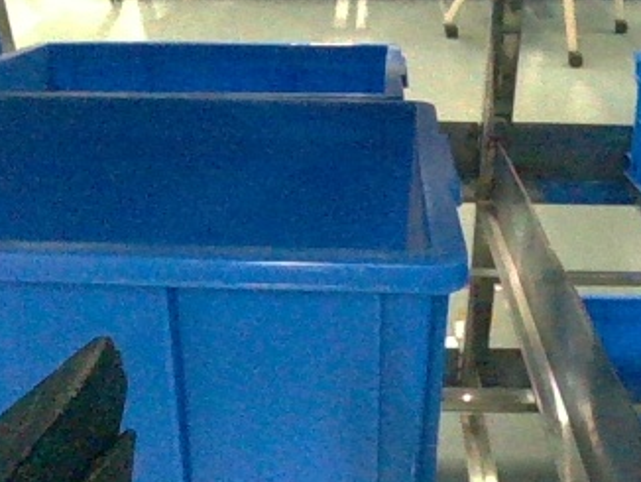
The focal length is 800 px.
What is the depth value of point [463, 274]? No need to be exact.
356 mm
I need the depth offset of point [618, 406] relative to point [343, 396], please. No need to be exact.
96 mm
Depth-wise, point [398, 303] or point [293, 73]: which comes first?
point [398, 303]
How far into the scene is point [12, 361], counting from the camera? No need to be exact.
404 mm
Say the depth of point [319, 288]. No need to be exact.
358 mm
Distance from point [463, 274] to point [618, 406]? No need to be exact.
201 mm
